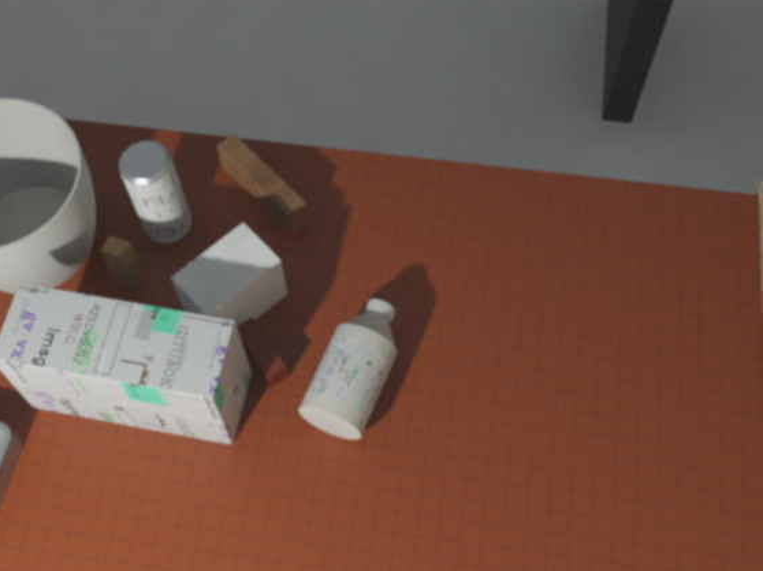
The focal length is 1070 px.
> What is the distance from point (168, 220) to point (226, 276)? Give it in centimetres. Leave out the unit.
11.4
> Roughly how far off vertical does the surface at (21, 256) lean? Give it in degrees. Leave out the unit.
2
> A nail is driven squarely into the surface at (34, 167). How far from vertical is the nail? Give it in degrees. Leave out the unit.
75
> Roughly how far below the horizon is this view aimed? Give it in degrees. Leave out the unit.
64
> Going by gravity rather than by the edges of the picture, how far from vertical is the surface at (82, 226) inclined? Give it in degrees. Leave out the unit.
7
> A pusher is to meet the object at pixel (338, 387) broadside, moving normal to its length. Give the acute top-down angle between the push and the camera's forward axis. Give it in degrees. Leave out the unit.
68
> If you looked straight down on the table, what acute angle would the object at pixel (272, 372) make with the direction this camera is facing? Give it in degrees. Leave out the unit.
34
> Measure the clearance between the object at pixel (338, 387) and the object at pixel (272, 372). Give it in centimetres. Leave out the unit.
3.2
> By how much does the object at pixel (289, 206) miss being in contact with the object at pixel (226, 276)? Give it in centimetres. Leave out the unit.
5.1
